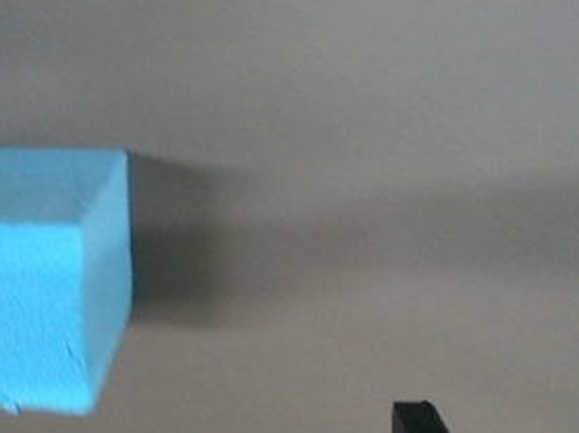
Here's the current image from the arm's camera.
Find the depth of pixel <368, 427>. 29.8 centimeters
What's the depth of the blue block @ <5, 274> in this frame? 19.7 centimeters
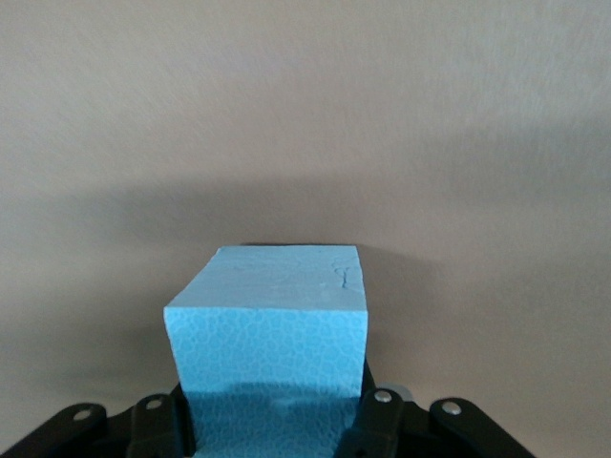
Find the depth of pixel <526, 78>. 13.4 centimeters
What's the depth of the sky-blue cube @ <272, 329> in this frame? 10.5 centimeters
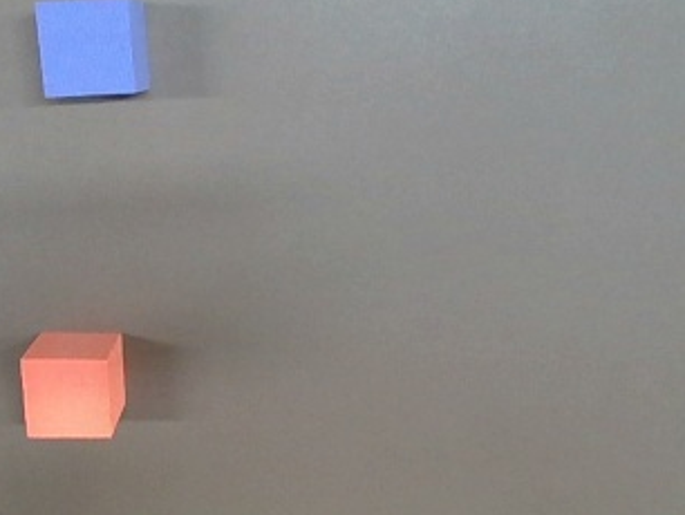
Find the depth of the orange block @ <72, 388>. 59.3 centimeters
What's the depth of the purple block @ <92, 48> in this frame? 53.9 centimeters
